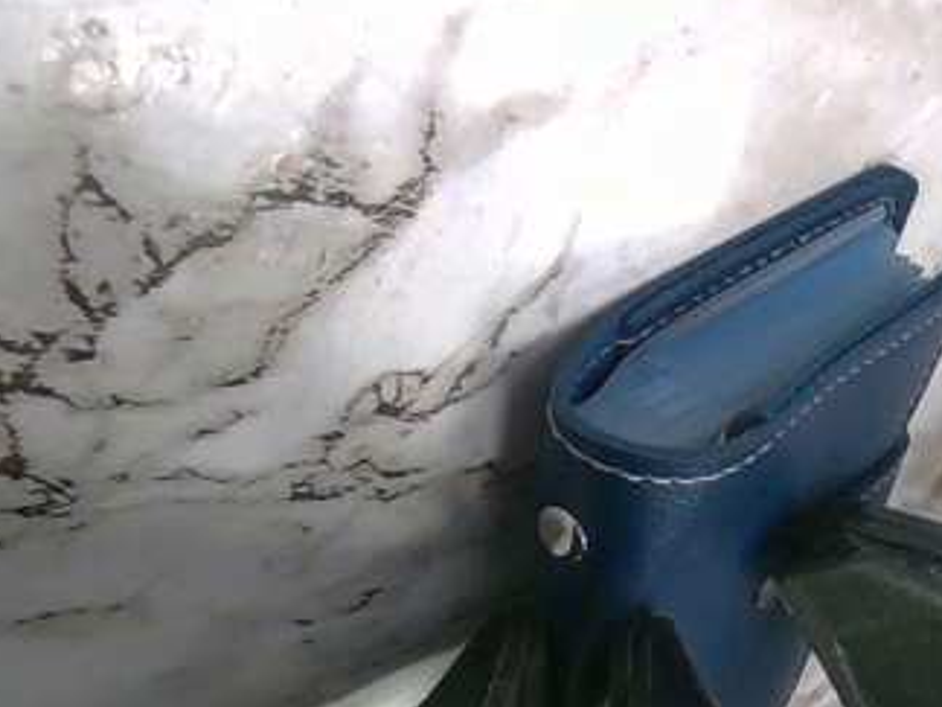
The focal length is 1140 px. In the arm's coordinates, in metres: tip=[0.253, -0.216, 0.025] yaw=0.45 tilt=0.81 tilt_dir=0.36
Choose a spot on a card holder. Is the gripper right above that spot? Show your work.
Card holder: pixel (748, 391)
Going straight down, the gripper lands at: (520, 581)
Error right in the image ≈ 0.023 m
Error up in the image ≈ 0.032 m
Image right, in the arm's axes = (cos(yaw), sin(yaw)) = (cos(0.45), sin(0.45)) = (0.900, 0.435)
Image up, in the arm's axes = (-sin(yaw), cos(yaw)) = (-0.435, 0.900)
Move = error right × image right + error up × image up = 0.023 × (0.900, 0.435) + 0.032 × (-0.435, 0.900) = (0.007, 0.039) m
Target = tip + move = (0.253, -0.216) + (0.007, 0.039) = (0.260, -0.177) m
Length of the move = √(0.007² + 0.039²) = 0.040 m
Lined up (within 0.02 m)? 0.040 ≥ 0.02, so no
